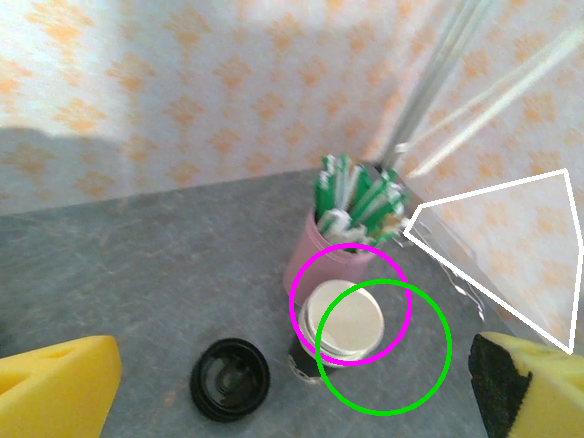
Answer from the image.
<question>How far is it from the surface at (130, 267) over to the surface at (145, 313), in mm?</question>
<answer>approximately 79 mm</answer>
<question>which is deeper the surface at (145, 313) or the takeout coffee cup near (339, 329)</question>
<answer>the surface at (145, 313)</answer>
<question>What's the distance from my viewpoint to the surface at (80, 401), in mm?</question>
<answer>approximately 80 mm</answer>
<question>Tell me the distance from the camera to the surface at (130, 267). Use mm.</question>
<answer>approximately 530 mm</answer>
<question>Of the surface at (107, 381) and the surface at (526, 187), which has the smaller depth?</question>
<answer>the surface at (107, 381)</answer>
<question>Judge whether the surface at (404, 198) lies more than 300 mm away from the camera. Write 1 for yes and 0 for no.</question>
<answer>1</answer>
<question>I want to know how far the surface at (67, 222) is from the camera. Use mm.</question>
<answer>approximately 555 mm</answer>
